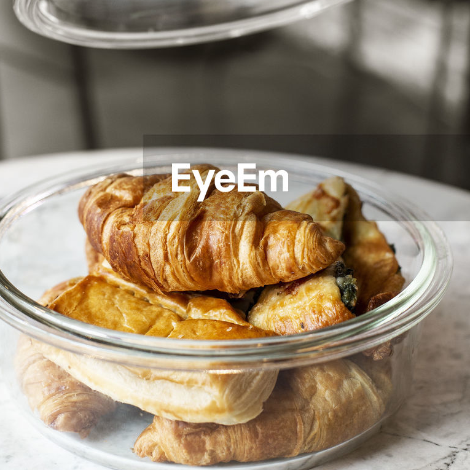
Q: Compare the surface at (x=454, y=200) with the glass container at (x=337, y=349): which one is closer to the camera? Reply in plain English.
A: The glass container at (x=337, y=349) is closer.
Q: Roughly how much farther back than the surface at (x=205, y=427) is the surface at (x=57, y=195), in mm? Reply in plain English.
A: Looks like 198 mm.
Q: 1400 mm — is the stack of pastries at (x=217, y=303) closer than that to the camera?
A: Yep
Q: Work out how far the glass bowl rim at (x=203, y=348) is from the camera's viewpoint. Report lengths in mm. Reply in plain English.
A: It's roughly 549 mm from the lens.
Q: What's the distance from my viewpoint to the surface at (x=344, y=198), in mm? Reply in plain English.
A: Close to 699 mm.
Q: Can you estimate how far the glass container at (x=337, y=349) is from the stack of pastries at (x=217, y=303), in mm? Reply in plain English.
A: They're about 83 mm apart.
